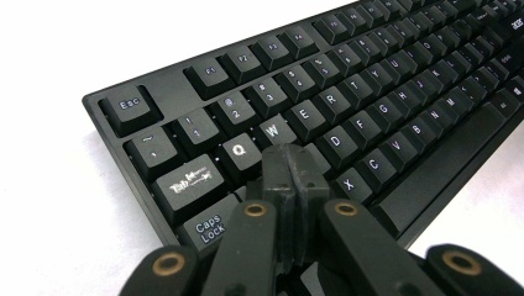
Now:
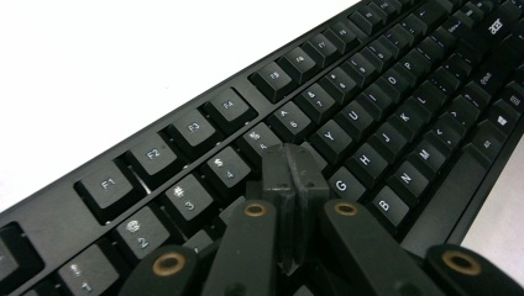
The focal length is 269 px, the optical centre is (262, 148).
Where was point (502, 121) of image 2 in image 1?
[517, 92]
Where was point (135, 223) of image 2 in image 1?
[230, 101]
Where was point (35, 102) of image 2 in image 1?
[140, 21]
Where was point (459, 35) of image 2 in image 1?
[485, 23]
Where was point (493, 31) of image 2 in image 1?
[515, 27]
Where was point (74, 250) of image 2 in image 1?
[185, 112]
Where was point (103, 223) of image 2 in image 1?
[203, 100]
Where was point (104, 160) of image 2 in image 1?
[206, 58]
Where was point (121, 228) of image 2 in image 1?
[220, 102]
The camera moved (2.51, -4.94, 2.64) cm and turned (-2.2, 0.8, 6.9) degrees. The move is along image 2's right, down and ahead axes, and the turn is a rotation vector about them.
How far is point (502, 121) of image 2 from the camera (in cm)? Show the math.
Match in image 1: (517, 92)
Lens distortion: small
Without the rotation = (517, 92) rotated by (2.2, -0.8, -6.9) degrees = (504, 52)
Disparity in y = 52 - 121 = -69 px
Pixels from centre = 52 - 148 = -96 px
Depth = (focal length * move down - pixels from centre * move ahead) / disparity = (269 * (-4.94) - (-96) * 2.64) / (-69) = (-1328.86 - (-253.44)) / (-69) = -1075.42 / (-69) = 15.6 cm
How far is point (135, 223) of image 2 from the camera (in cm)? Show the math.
Match in image 1: (230, 101)
Lens distortion: small
Without the rotation = (230, 101) rotated by (2.2, -0.8, -6.9) degrees = (220, 95)
Disparity in y = 95 - 223 = -128 px
Pixels from centre = 95 - 148 = -53 px
Depth = (focal length * move down - pixels from centre * move ahead) / disparity = (269 * (-4.94) - (-53) * 2.64) / (-128) = (-1328.86 - (-139.92)) / (-128) = -1188.94 / (-128) = 9.3 cm
